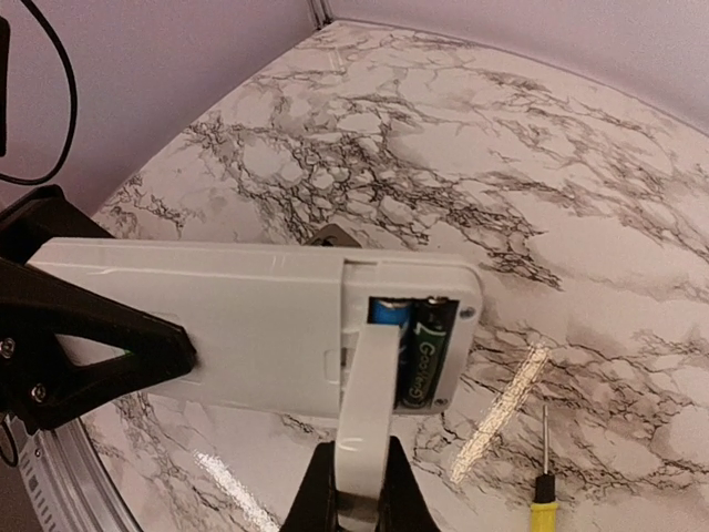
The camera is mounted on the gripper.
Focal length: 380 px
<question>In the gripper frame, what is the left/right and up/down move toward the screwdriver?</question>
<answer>Right by 124 mm / down by 131 mm.</answer>
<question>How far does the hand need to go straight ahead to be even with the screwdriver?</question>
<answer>36 mm.</answer>
